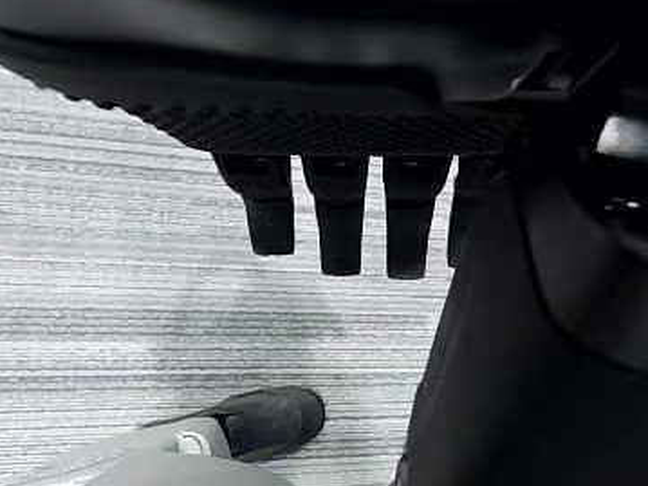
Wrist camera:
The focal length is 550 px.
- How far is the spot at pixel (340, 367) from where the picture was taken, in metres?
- The spot at pixel (340, 367) sits about 0.575 m away.
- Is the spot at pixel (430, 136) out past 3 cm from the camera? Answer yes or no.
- yes
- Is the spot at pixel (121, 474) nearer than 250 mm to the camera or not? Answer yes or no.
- yes
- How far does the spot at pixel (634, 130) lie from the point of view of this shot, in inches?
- About 2.2 in from the camera.
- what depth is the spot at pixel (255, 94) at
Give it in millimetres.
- 64 mm, roughly.
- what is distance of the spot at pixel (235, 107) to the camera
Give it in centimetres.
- I'd estimate 6.9 cm.
